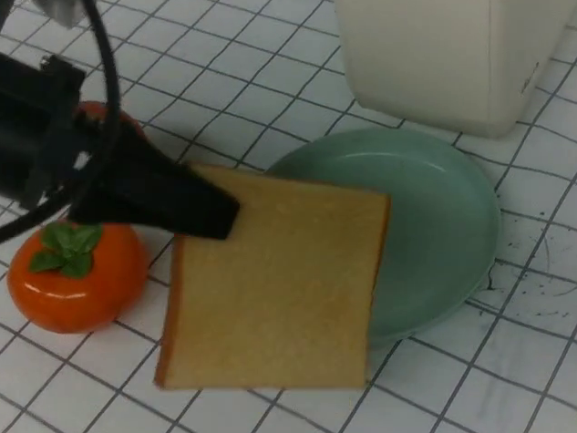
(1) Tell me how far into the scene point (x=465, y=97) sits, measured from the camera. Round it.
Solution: 57 centimetres, roughly.
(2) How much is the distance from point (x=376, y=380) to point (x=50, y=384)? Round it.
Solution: Roughly 22 centimetres in a straight line.
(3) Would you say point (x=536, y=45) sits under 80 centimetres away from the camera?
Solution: yes
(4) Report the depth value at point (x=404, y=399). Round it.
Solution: Approximately 50 centimetres.
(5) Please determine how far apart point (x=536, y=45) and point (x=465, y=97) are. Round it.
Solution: That's roughly 7 centimetres.
